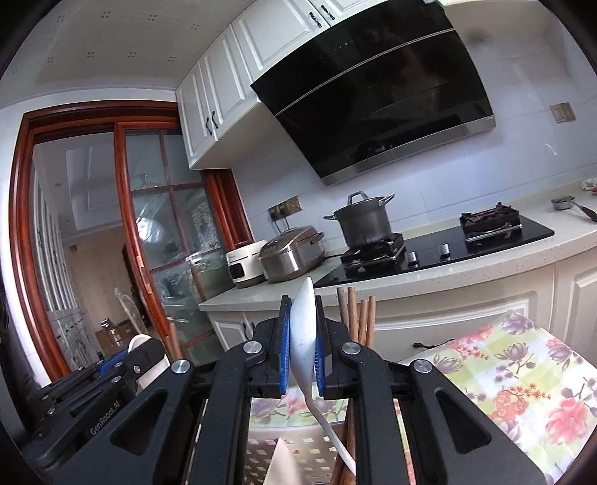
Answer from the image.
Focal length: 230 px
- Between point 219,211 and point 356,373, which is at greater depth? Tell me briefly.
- Looks like point 219,211.
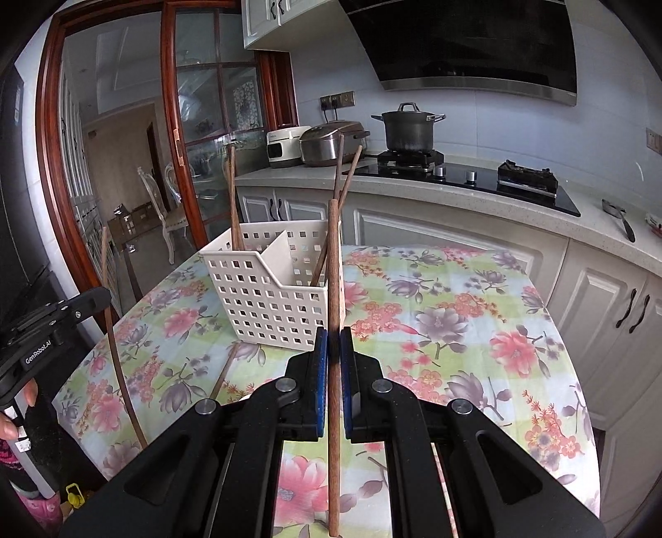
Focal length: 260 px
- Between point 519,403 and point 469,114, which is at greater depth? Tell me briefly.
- Looks like point 469,114.
